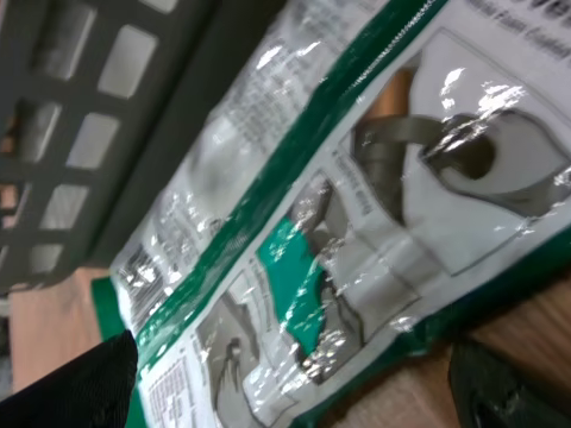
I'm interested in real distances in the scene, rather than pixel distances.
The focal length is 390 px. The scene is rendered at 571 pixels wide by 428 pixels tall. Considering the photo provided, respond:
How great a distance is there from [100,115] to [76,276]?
196mm

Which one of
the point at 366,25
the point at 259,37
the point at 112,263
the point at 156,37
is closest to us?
the point at 366,25

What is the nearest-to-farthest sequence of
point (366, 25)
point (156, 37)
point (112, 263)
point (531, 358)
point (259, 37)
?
point (531, 358), point (366, 25), point (156, 37), point (259, 37), point (112, 263)

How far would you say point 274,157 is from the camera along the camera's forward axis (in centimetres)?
13.9

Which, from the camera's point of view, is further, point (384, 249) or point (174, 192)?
point (174, 192)

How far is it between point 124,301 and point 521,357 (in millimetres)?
183

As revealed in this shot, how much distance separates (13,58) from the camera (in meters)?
0.12

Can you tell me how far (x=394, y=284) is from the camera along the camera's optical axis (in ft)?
0.31

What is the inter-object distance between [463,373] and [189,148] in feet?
0.51

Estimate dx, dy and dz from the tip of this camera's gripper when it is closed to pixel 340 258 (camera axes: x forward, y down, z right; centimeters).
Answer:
(1.3, -2.2, 1.3)

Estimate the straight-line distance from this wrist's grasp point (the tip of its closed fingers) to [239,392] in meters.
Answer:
0.05

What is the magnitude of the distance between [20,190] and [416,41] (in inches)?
6.12

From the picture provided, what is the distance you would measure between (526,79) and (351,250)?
0.06 m

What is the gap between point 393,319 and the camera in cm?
9.5

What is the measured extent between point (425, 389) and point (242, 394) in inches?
2.39

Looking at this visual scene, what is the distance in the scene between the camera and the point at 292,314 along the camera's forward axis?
0.389 feet

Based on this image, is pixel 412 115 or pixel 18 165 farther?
pixel 18 165

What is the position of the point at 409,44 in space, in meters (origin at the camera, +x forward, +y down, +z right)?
(0.105, -0.047, 0.034)

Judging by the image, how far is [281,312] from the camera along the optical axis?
0.12m

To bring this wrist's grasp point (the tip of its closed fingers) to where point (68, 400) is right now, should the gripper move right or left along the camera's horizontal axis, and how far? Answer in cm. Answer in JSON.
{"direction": "left", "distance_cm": 4.0}

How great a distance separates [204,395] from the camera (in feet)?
0.47

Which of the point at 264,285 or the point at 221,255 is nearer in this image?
the point at 264,285

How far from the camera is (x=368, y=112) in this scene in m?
0.11

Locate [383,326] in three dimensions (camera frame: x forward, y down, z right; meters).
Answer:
(0.097, 0.028, 0.025)

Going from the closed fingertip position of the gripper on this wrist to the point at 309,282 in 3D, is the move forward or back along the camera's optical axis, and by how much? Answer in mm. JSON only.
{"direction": "forward", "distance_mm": 20}

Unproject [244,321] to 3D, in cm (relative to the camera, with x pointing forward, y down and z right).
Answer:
(13.4, 3.7, -1.4)

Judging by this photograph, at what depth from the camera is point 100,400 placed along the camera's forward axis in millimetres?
79
